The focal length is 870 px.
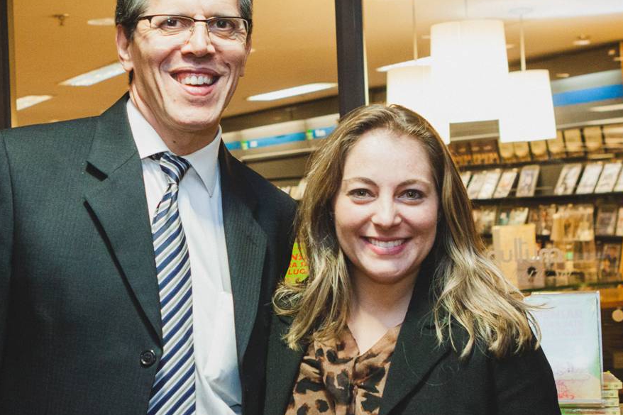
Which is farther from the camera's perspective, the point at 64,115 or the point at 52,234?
the point at 64,115

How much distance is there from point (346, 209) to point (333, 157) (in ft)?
0.41

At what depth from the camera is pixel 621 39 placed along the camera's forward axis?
14.1 ft

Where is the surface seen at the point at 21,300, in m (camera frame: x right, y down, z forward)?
(-0.52, 0.17, 1.54)

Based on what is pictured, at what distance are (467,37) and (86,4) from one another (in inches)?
69.1

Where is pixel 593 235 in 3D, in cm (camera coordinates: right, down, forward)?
(137, 13, 434)

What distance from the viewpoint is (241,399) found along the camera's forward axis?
5.49 feet

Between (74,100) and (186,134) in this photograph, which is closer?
(186,134)

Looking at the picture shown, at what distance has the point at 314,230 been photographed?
191 centimetres

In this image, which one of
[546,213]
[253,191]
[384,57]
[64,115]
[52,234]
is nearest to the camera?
[52,234]

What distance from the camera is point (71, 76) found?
438cm

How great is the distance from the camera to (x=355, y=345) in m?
1.78

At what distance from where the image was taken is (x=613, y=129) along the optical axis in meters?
4.47

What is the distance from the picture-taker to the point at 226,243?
1762 mm

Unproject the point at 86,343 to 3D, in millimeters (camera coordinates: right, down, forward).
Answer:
(-399, 242, 1533)

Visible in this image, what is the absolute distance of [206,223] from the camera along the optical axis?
1759 millimetres

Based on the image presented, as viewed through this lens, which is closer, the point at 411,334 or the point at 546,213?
the point at 411,334

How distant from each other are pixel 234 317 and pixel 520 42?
276 centimetres

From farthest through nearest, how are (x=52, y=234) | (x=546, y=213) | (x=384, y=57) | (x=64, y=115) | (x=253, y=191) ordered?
(x=546, y=213), (x=384, y=57), (x=64, y=115), (x=253, y=191), (x=52, y=234)

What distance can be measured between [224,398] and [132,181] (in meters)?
0.45

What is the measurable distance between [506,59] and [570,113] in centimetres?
56

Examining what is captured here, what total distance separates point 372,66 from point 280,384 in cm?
216

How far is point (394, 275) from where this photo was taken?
173 cm
